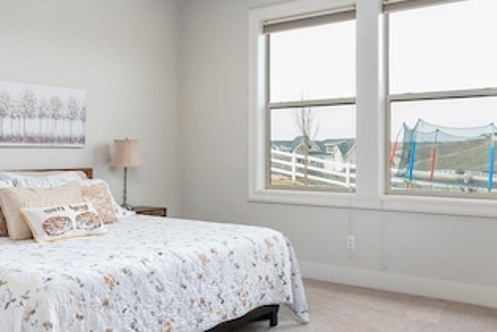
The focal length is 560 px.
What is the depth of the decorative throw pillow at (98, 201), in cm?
401.6
